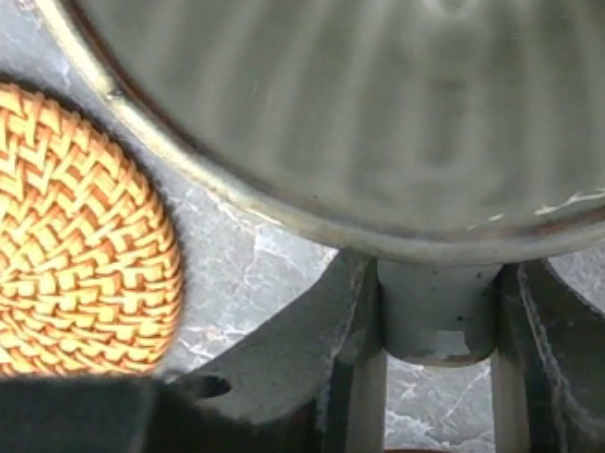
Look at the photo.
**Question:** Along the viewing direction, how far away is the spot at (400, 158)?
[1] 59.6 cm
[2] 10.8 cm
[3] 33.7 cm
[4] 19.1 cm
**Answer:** 2

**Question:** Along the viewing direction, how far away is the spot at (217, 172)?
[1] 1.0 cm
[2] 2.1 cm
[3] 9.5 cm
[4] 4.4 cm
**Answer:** 3

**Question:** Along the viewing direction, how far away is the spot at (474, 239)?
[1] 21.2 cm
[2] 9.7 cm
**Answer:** 2

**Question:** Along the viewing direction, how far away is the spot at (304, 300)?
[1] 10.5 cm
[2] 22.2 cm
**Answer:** 1

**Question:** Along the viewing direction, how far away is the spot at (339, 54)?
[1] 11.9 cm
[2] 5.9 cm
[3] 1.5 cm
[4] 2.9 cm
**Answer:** 1

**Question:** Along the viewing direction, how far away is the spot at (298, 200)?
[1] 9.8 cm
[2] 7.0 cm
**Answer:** 1

